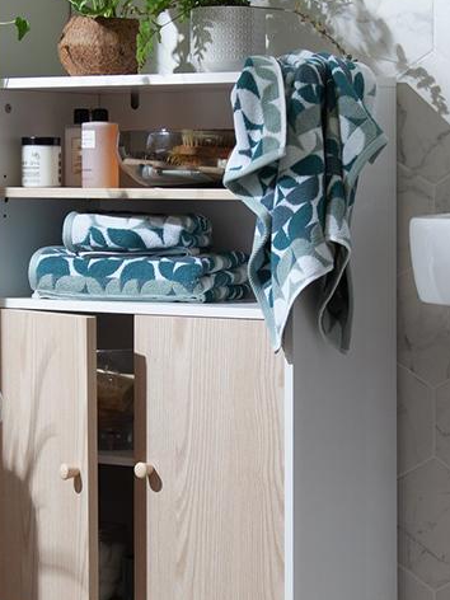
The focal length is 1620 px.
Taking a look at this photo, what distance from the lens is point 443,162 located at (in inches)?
121

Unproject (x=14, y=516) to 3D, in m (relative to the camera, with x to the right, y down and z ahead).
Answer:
(-0.41, 0.42, 3.12)

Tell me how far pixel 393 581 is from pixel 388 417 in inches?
12.4

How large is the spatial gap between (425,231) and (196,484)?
2.18ft

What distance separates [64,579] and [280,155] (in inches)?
35.6

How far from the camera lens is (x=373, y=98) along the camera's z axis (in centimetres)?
289

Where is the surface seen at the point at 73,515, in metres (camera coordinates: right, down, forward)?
(-0.28, 0.40, 3.01)

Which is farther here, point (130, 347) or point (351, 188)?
point (130, 347)

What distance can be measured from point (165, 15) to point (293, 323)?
89 centimetres

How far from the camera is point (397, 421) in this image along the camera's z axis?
3.10m

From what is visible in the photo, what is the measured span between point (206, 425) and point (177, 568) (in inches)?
10.8

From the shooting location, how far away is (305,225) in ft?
9.06

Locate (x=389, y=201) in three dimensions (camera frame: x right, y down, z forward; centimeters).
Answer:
(31, -18, 306)

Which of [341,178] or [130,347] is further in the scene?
[130,347]

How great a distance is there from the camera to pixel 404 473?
3.10 m

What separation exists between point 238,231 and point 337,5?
49cm

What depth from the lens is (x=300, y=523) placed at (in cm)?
284

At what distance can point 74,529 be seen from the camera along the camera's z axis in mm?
3004

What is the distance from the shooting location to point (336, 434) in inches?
115

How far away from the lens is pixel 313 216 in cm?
276
